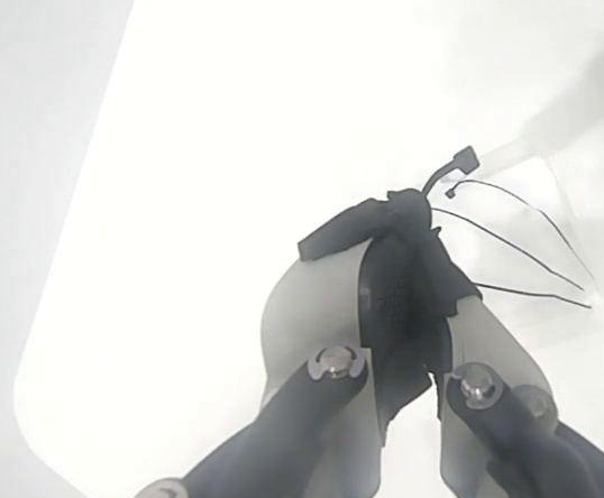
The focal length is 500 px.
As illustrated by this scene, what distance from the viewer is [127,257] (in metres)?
0.392

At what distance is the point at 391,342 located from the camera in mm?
107

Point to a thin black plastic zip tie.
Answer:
(456, 160)

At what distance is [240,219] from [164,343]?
11.0 centimetres

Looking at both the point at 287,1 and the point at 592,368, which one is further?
the point at 287,1

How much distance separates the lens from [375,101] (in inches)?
11.26

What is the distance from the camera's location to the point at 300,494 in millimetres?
77

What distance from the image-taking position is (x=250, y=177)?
334 mm

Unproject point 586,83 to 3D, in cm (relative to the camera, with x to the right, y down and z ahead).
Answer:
(14.4, -8.4, 22.6)

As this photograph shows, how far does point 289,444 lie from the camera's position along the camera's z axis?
8.2 centimetres

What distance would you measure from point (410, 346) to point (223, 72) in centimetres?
27.2

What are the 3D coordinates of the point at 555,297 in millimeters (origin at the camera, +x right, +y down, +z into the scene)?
(135, 26, 241)

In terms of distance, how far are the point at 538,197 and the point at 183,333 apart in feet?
0.831

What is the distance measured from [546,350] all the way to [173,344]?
252mm

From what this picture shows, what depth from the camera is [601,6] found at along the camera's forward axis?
0.724 feet

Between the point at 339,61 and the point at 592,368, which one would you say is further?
the point at 339,61

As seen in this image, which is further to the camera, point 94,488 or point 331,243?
point 94,488

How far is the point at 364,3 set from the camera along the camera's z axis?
0.936 ft
